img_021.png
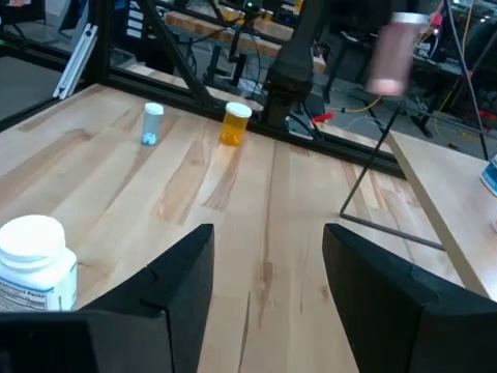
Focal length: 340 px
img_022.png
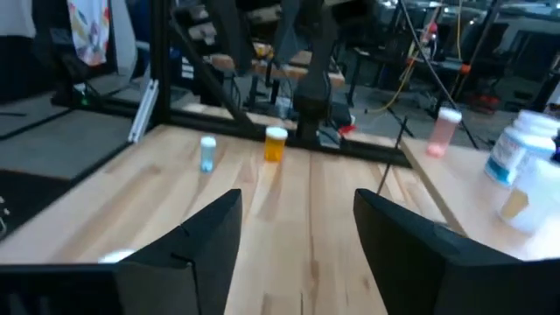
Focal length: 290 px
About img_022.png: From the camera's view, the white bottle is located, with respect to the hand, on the right.
